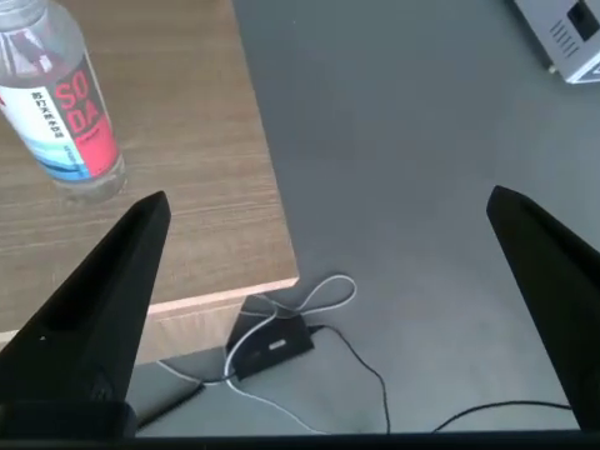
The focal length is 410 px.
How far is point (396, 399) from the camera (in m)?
1.050
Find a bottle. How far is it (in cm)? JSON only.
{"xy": [19, 35], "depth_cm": 19.7}
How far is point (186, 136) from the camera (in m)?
0.395
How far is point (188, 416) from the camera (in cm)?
92.0
